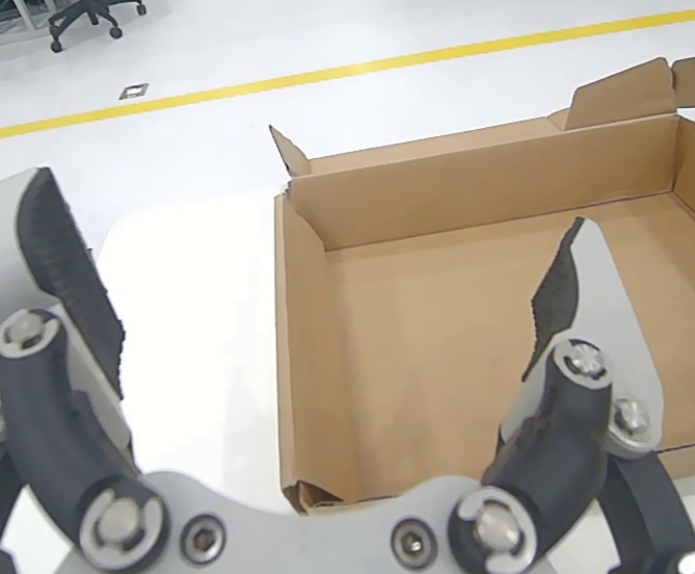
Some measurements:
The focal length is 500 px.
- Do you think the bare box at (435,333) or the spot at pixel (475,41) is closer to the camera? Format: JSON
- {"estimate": "bare box at (435,333)"}
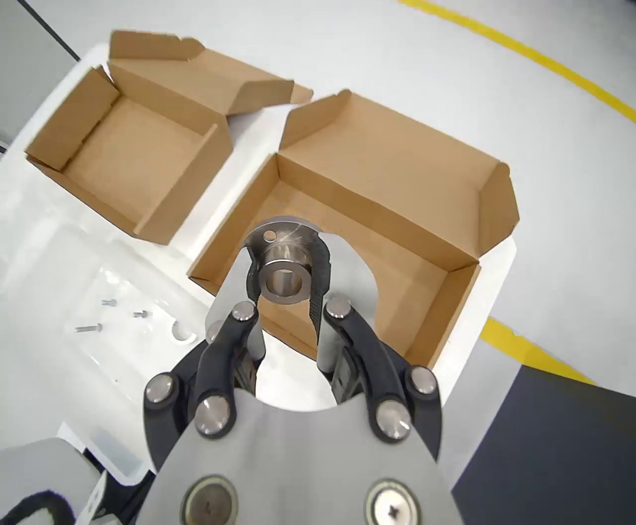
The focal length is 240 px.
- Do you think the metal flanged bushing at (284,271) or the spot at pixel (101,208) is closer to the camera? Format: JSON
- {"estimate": "metal flanged bushing at (284,271)"}
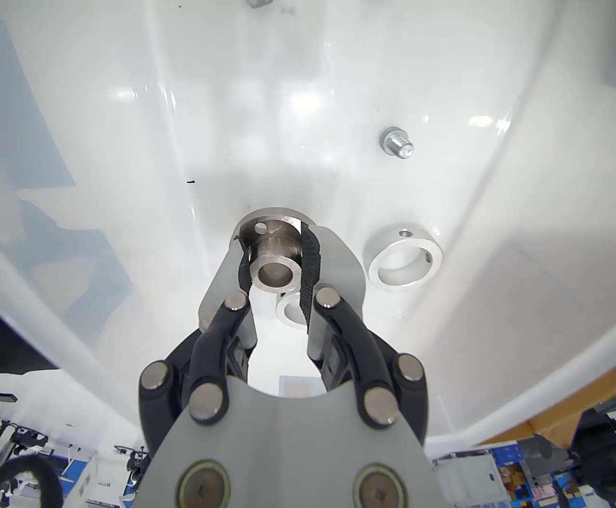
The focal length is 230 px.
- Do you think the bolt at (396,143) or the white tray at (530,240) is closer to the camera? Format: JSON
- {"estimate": "bolt"}
